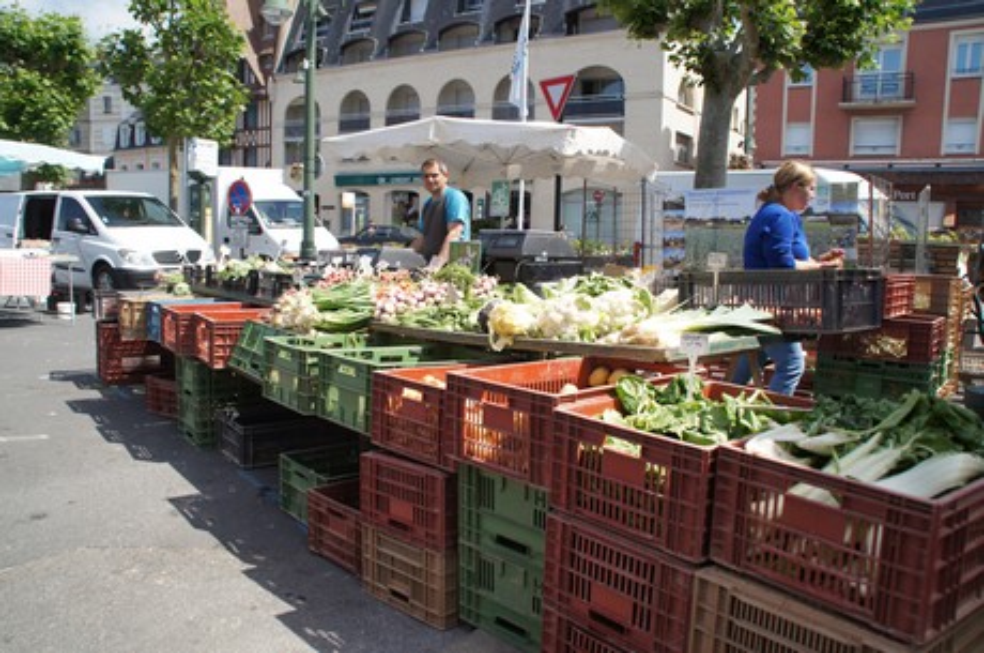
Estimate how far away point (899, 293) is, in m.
5.680
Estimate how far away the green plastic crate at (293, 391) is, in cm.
435.2
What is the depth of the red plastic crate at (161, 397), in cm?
687.5
